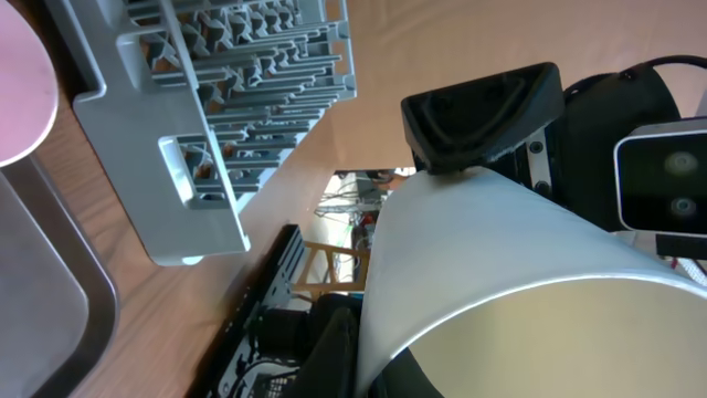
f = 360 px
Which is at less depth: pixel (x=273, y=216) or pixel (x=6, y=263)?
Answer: Pixel (x=6, y=263).
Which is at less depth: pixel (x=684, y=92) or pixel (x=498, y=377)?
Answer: Pixel (x=498, y=377).
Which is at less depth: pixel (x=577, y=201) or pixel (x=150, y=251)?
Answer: Pixel (x=577, y=201).
